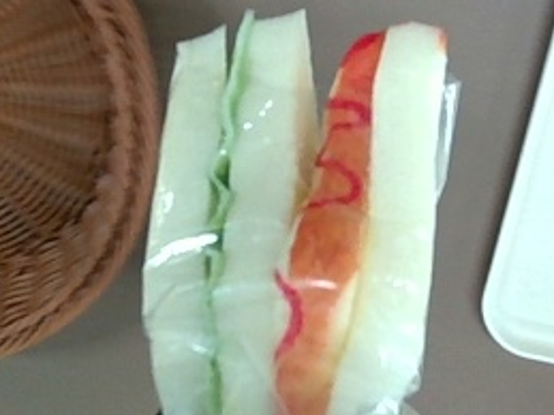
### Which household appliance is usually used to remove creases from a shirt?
An iron

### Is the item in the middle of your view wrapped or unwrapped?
Wrapped in clear plastic

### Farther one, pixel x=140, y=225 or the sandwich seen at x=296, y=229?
Pixel x=140, y=225

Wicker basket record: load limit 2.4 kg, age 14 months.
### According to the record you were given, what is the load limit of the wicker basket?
2.4 kg

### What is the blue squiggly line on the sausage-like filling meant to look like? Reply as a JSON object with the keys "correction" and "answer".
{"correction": "The squiggly line is red, not blue", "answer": "It looks like ketchup"}

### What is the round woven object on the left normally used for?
Holding bread, fruit or other items

